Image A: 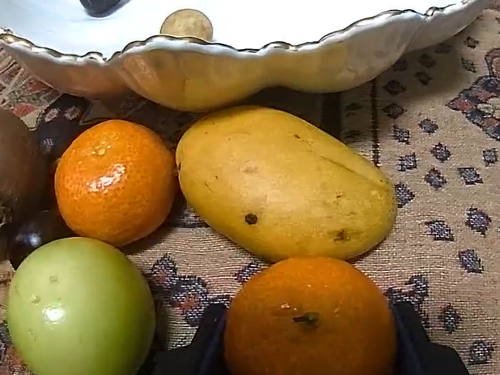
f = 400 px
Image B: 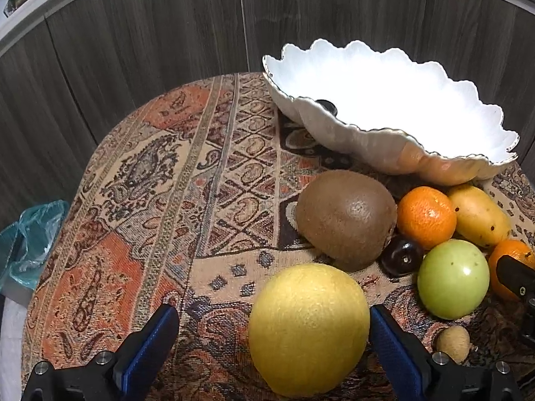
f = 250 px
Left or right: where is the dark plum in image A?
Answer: Left
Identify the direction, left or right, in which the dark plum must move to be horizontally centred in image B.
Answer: Left
